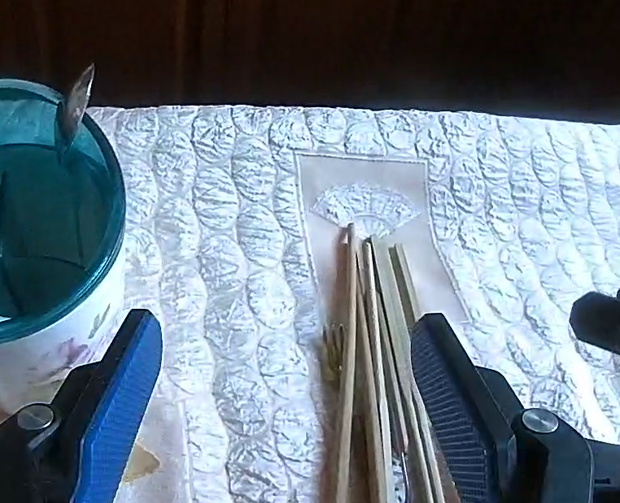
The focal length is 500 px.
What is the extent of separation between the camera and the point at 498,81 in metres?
1.05

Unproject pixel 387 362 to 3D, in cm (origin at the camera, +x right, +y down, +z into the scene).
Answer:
(4.6, 6.6, 29.2)

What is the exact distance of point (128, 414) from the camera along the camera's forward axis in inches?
3.82

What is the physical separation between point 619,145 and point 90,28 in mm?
839

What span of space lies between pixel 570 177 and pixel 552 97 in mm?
832

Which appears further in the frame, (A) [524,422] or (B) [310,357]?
(B) [310,357]

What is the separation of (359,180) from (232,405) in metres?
0.18

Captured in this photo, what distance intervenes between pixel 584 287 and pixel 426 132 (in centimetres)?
18.0

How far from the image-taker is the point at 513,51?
99.3cm

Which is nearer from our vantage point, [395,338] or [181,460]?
[181,460]

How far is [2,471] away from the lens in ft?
0.21

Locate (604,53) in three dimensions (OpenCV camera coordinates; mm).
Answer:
(649, -413, 896)

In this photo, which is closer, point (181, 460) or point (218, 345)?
point (181, 460)

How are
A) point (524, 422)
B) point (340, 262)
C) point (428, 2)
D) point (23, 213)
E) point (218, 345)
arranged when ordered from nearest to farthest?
point (524, 422) < point (23, 213) < point (218, 345) < point (340, 262) < point (428, 2)

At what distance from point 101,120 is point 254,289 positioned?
16.2 centimetres

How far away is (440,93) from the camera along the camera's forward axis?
104.6 centimetres

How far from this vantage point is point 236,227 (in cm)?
33.8

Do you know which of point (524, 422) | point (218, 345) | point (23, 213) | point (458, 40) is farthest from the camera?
point (458, 40)

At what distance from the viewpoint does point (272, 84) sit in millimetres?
952

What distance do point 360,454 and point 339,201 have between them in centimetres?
17.9

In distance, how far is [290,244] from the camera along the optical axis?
13.41 inches

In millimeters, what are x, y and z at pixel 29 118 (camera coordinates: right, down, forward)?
(-134, -62, 208)

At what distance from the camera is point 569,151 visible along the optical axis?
408 mm
